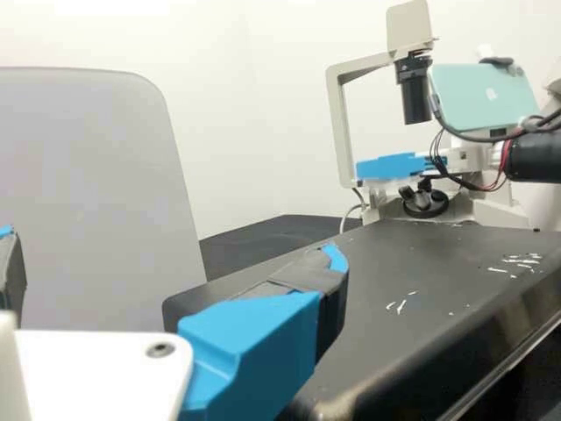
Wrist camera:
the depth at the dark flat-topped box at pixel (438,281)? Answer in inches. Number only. 11.5
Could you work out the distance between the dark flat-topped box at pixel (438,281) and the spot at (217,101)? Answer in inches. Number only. 37.5
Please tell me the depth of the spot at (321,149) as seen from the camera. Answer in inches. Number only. 42.8
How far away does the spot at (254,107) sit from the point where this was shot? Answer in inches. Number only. 47.5
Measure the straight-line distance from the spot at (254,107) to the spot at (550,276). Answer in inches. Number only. 40.5
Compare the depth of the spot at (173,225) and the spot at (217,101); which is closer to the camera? spot at (173,225)
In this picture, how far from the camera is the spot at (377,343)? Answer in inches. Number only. 8.8
